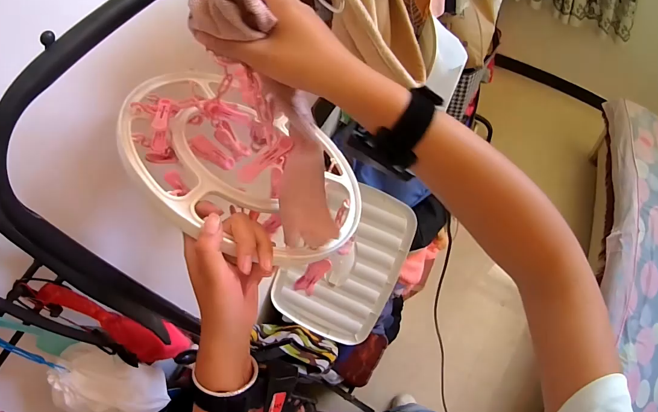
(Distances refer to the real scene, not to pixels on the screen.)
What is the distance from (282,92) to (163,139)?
0.130 m

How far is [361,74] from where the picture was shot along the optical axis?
250 millimetres

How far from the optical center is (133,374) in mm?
427

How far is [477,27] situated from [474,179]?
1018 millimetres

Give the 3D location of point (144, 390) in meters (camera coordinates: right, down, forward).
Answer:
(-0.248, 0.269, 0.437)

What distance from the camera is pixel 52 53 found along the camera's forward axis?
173mm

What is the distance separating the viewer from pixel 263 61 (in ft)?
0.852

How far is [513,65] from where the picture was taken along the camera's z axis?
2.539 meters

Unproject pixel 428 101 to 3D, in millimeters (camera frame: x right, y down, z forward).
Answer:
(73, -72, 253)

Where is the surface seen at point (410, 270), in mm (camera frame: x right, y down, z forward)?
(276, 210, 1210)

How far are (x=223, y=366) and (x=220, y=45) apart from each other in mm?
270

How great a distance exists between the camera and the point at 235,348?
0.305m

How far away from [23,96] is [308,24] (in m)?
0.207

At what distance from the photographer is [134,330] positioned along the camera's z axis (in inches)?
17.76

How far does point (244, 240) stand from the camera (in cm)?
28.9

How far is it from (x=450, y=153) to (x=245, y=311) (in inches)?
8.18

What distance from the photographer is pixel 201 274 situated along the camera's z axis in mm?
281
